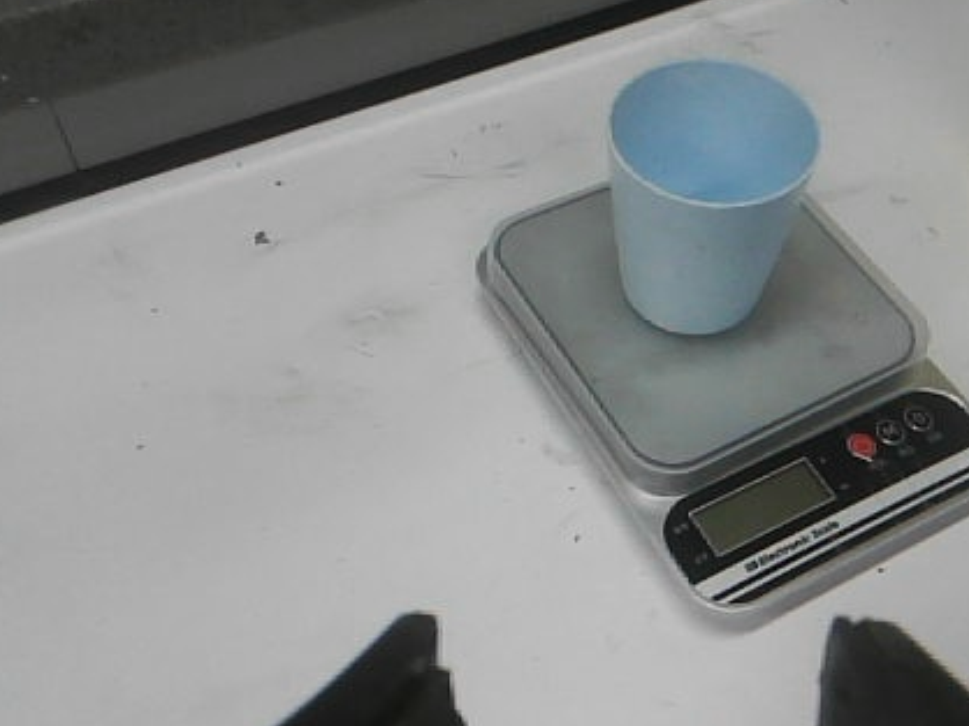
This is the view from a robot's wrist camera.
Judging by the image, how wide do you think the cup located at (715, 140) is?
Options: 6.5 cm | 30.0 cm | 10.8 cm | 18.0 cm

6.5 cm

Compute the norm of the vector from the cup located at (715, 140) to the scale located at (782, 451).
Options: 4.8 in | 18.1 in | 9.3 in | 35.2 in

4.8 in

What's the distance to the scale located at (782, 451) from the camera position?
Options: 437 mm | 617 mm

437 mm

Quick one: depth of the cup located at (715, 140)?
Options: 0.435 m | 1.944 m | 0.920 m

0.435 m

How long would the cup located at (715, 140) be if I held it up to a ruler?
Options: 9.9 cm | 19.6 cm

9.9 cm

